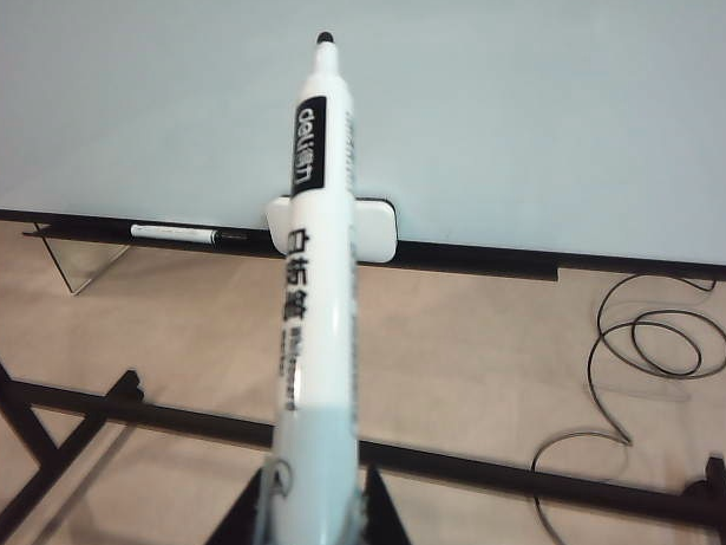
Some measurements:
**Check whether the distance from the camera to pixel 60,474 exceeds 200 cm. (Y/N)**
N.

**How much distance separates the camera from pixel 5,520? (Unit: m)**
1.000 m.

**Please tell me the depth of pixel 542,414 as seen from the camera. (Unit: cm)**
117.6 cm.

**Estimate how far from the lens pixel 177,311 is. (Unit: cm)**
166.2 cm.

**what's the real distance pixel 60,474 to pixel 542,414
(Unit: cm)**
101.8 cm.

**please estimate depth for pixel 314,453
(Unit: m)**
0.087 m.

